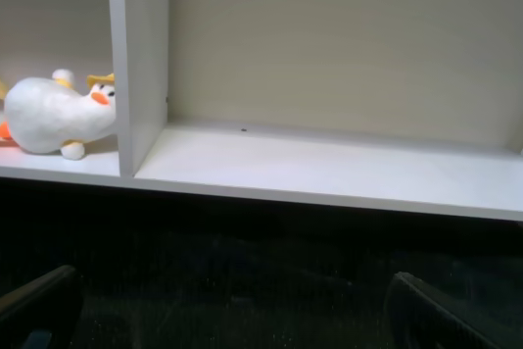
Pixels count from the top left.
If you stood behind the camera looking the way it points, which hand would be on the side of the white duck: right or left?
=> left
Would the centre of the photo get closer to the white duck if the white duck were nudged slightly rightward?
=> yes
